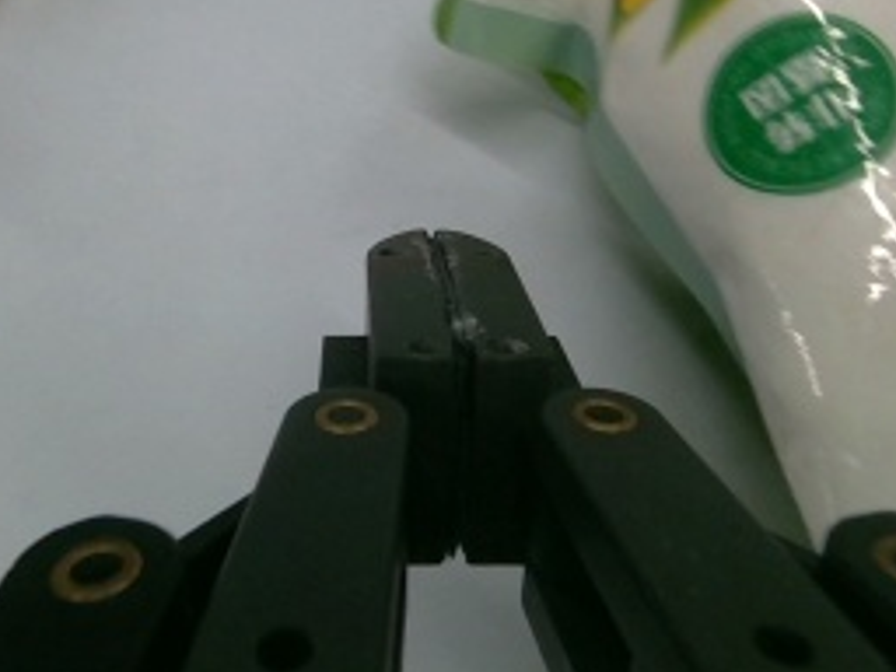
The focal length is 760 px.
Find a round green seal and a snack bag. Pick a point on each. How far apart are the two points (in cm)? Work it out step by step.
Round green seal: at (806, 99), depth ≈ 11.4 cm
Snack bag: at (824, 26), depth ≈ 11.3 cm
Difference in the image plane ≈ 1.1 cm
Depth difference = 11.4 - 11.3 = 0.1 cm
Distance = √(difference in the image plane² + depth difference²) = √(1.1² + 0.1²) = 1.1 cm
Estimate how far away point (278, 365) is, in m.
0.146
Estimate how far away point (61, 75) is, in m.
0.190
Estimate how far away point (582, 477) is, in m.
0.065
